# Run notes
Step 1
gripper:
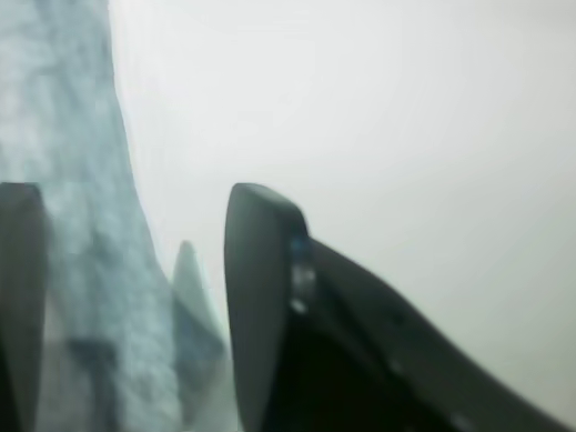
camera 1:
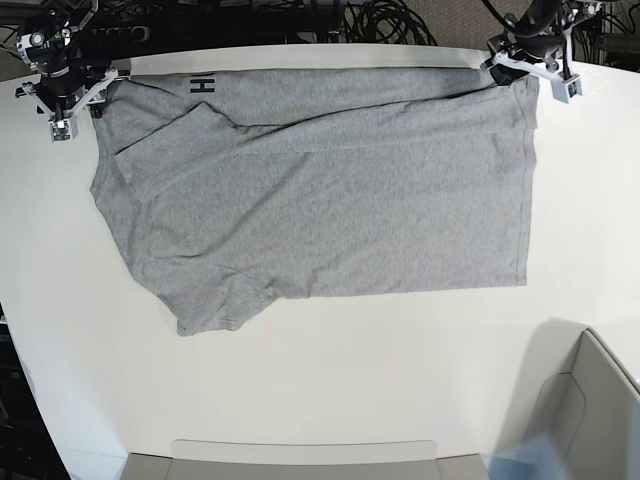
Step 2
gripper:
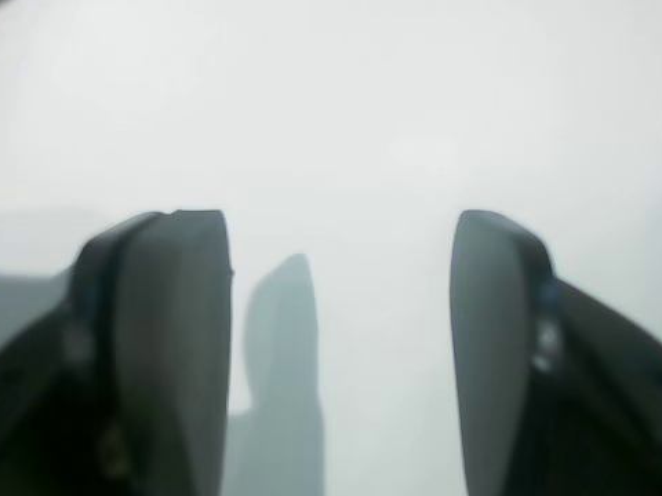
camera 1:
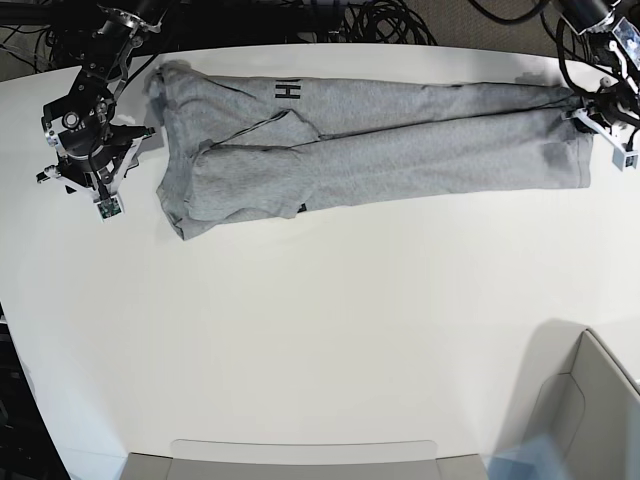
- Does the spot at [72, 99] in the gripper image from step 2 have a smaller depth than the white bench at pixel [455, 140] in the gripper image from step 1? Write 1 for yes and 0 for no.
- 1
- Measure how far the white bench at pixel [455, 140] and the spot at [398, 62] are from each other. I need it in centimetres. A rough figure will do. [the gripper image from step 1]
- about 3 centimeters
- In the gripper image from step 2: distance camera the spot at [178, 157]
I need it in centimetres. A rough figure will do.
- about 17 centimeters
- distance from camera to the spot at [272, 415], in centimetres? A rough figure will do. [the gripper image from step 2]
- about 19 centimeters
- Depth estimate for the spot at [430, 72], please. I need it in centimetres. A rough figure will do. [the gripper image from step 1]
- about 19 centimeters
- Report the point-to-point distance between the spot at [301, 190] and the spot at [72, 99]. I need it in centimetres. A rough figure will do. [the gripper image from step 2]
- about 5 centimeters
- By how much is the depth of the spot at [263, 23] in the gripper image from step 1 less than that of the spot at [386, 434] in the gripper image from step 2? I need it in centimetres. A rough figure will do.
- 3 centimeters
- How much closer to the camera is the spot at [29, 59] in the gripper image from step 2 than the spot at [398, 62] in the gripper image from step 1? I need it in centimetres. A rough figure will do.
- 3 centimeters
